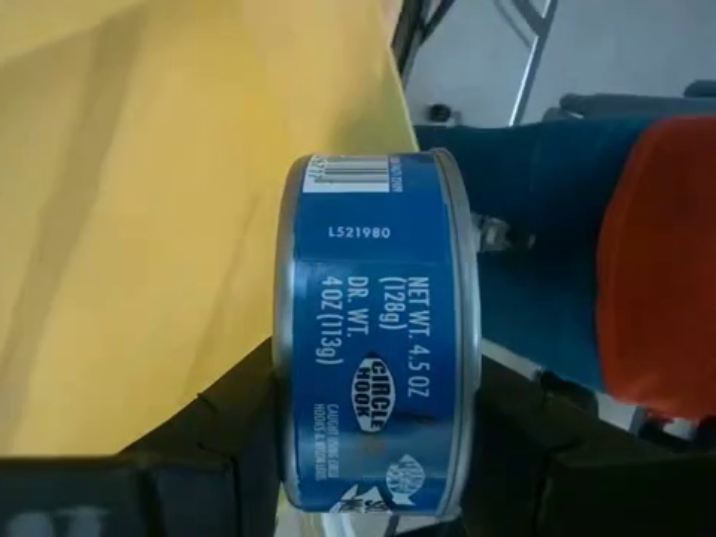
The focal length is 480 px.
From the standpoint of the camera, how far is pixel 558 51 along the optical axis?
212.2cm

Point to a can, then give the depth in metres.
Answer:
[378, 331], 0.077 metres

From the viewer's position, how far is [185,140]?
0.651ft

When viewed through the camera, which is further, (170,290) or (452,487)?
(170,290)

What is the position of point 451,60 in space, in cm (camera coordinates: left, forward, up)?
(-31.2, 166.7, 70.3)

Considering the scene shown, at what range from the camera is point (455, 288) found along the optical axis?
7.9 centimetres

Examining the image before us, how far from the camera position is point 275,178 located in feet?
0.77

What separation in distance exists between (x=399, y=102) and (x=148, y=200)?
0.356 ft

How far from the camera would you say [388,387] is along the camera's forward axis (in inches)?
3.03

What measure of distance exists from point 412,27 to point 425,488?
0.871 feet

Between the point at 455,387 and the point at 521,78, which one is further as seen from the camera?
the point at 521,78

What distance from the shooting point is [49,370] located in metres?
0.18

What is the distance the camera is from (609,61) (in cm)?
246.9

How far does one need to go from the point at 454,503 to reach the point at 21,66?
0.600 feet

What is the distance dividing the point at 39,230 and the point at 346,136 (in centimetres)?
13.1

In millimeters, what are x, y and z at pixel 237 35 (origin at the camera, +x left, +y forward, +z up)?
(52, 206, 101)

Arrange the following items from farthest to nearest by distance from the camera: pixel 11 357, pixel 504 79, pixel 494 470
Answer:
pixel 504 79
pixel 11 357
pixel 494 470

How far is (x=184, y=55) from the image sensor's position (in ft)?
0.63
